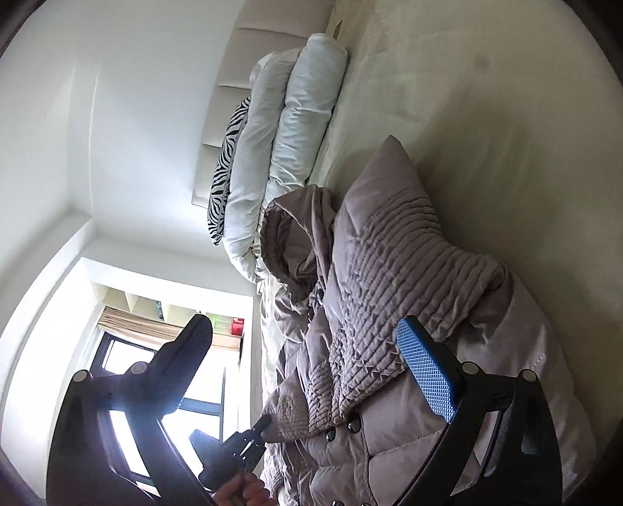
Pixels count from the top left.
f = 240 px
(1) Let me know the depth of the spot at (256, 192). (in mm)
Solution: 762 mm.
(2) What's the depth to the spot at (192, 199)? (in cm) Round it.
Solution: 172 cm.
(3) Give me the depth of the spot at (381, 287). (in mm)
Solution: 178 mm.
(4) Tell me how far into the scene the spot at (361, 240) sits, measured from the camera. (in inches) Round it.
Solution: 8 in.
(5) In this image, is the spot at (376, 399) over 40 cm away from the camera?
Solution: No.
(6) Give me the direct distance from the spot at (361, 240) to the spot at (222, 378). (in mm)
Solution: 2588 mm.
